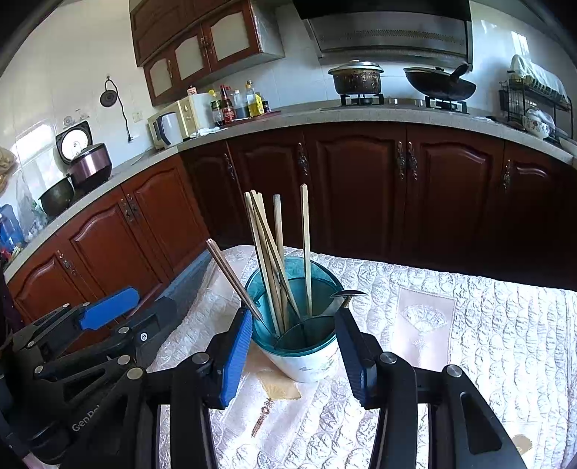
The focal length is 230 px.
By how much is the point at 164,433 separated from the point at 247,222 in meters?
1.138

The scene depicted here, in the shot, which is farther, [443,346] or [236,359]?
[443,346]

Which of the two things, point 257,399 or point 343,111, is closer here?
point 257,399

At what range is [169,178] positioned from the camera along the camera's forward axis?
1168 millimetres

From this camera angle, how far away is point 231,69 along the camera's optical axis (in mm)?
1175

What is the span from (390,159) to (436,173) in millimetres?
184

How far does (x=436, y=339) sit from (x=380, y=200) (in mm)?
694

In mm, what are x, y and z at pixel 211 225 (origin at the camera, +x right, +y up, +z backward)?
(-503, 68, -1444)

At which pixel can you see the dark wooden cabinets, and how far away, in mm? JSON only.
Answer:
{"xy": [362, 186], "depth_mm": 882}

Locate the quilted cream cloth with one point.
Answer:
[492, 327]

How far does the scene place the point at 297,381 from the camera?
0.273 m

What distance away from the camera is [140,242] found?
1.047 meters

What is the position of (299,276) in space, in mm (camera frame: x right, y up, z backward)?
(14, -55, -293)

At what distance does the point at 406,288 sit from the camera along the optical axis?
323 mm

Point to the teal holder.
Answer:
[299, 349]

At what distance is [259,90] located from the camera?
133.8 cm

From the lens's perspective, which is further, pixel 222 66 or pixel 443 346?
pixel 222 66

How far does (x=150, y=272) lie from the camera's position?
111.7 centimetres

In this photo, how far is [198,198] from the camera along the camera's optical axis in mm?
1346

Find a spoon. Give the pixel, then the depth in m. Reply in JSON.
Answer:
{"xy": [347, 296], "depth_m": 0.224}

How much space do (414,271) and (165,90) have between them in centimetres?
187.6
